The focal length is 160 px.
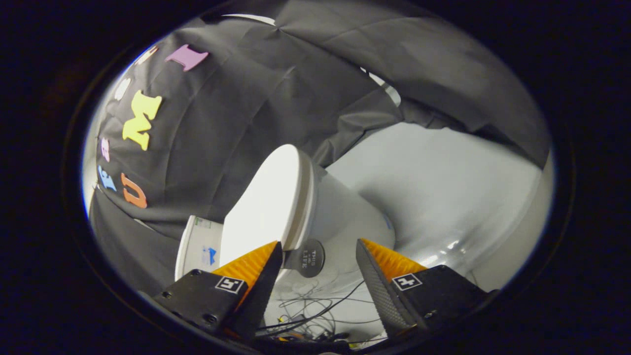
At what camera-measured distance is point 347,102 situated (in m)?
0.803

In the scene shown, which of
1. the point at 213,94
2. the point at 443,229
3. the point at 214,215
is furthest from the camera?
the point at 214,215

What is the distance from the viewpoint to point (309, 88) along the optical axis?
73.6cm

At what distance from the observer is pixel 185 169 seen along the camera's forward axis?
754 millimetres

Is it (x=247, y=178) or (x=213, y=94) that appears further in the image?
(x=247, y=178)

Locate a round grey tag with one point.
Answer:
[306,257]

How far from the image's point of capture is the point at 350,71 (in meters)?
0.629

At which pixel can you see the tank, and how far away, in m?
(194, 246), 0.363 m

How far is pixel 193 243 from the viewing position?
0.367 meters

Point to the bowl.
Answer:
(347,217)

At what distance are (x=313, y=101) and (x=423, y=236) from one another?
0.899m

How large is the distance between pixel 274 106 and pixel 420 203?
2.896 ft

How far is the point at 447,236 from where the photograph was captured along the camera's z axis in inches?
12.11

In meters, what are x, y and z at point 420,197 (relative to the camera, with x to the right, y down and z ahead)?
(0.338, 0.068, 0.453)

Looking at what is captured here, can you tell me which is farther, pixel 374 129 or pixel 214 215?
pixel 214 215

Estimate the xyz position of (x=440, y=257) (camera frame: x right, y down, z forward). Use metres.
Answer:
(0.334, 0.246, 0.284)

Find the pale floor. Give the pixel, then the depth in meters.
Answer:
(443, 197), 0.384 meters

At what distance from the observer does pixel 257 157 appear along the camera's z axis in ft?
3.030

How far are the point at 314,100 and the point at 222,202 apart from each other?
1008 mm

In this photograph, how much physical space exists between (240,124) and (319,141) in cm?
51.5

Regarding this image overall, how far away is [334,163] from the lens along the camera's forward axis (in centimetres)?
102.7
